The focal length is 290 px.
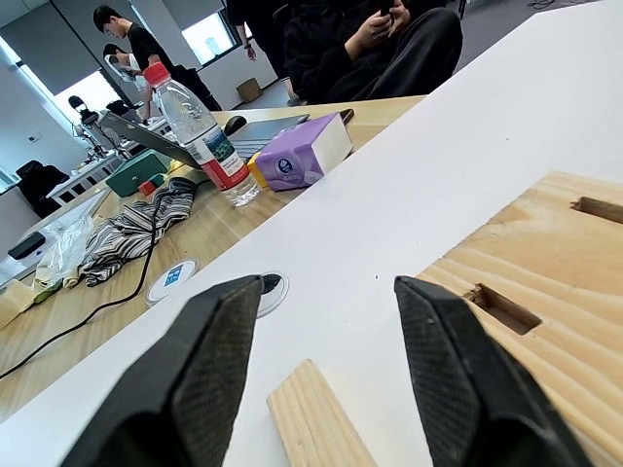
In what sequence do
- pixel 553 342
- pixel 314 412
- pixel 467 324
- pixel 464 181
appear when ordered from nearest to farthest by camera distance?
pixel 467 324 < pixel 553 342 < pixel 314 412 < pixel 464 181

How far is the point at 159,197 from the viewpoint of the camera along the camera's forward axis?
2.043 feet

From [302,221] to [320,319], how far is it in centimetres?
15.1

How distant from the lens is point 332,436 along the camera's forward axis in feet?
0.50

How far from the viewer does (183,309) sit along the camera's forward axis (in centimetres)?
7.1

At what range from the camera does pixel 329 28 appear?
1.04 m

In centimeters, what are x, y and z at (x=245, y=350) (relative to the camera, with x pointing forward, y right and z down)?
(8.4, -2.1, 2.7)

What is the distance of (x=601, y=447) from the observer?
90mm

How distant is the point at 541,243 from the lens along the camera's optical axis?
0.15 m

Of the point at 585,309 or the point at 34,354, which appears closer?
the point at 585,309

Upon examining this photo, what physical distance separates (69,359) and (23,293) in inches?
14.88

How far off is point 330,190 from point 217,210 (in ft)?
0.81

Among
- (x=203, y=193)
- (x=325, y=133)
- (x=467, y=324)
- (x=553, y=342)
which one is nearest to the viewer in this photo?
(x=467, y=324)

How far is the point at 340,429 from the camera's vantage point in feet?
0.51

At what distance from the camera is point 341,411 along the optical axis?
0.16 m

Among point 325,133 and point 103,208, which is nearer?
point 325,133

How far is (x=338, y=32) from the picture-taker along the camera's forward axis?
1.04 metres

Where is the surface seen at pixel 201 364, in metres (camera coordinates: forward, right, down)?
(0.061, -0.024, 0.022)

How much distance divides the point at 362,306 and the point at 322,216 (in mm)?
146

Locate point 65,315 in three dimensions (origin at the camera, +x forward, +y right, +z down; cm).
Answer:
(47.2, -40.8, 9.6)

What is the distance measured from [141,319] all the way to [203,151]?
0.876 feet

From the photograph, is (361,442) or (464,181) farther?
(464,181)

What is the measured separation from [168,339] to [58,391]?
36.9 centimetres
